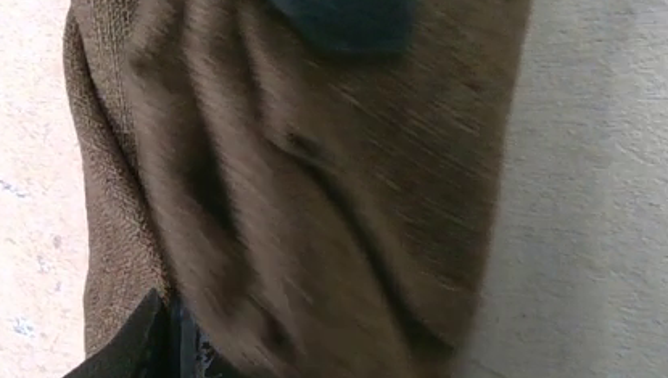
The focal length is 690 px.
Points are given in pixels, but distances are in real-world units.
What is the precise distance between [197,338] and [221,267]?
0.68 inches

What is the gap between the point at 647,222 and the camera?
0.126m

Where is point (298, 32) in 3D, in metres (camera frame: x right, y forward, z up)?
(-0.006, 0.101, 0.023)

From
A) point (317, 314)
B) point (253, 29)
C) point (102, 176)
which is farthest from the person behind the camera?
point (102, 176)

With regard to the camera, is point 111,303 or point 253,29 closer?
point 253,29

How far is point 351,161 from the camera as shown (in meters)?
0.115

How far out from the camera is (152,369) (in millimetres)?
97

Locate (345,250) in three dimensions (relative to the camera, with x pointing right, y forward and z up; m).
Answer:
(0.001, 0.121, -0.011)

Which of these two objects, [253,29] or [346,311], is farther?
[346,311]

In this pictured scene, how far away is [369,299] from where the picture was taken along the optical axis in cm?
12.7

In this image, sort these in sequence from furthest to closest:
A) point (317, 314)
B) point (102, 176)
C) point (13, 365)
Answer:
point (13, 365), point (102, 176), point (317, 314)

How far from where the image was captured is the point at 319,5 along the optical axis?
91mm

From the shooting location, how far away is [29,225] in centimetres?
18.6

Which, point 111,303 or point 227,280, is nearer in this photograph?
point 227,280

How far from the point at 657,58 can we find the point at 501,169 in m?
0.030

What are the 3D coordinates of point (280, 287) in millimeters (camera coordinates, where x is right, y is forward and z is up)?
(-10, 121, -17)

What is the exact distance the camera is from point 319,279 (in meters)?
0.120

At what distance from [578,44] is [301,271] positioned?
2.40 inches

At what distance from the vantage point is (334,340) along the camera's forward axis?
0.126m

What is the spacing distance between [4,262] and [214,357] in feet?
0.402

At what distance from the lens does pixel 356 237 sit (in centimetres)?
12.2
